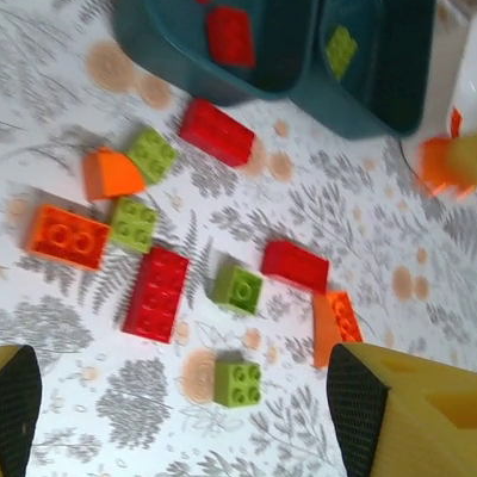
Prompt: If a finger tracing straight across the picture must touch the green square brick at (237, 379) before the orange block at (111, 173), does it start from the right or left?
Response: Right.

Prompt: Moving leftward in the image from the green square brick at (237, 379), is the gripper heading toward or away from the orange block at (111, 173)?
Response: Toward.

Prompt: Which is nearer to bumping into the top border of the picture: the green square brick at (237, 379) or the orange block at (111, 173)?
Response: The orange block.

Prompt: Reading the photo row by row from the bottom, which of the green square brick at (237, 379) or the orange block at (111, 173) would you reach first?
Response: The green square brick.

